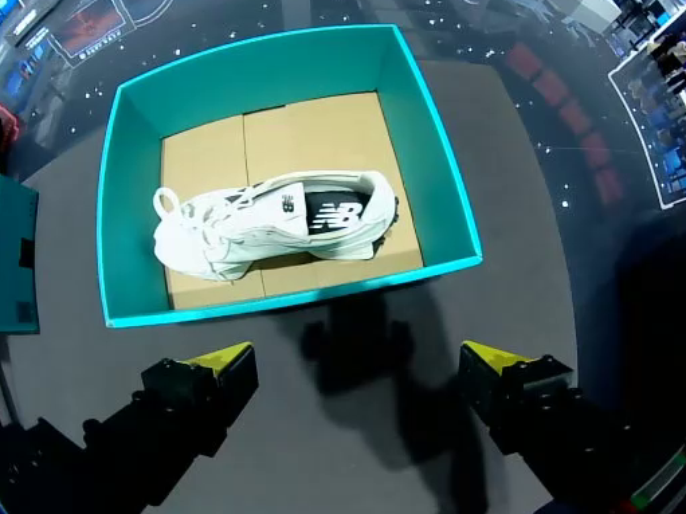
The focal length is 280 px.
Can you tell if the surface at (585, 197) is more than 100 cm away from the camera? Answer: No.
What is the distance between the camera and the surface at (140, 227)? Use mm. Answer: ~297 mm.
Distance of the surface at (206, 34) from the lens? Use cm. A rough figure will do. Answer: ~41 cm.
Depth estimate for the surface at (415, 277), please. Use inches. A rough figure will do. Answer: ~9 in.
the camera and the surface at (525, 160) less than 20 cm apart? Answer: No.
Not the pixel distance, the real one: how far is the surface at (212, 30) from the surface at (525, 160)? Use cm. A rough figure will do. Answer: ~68 cm.
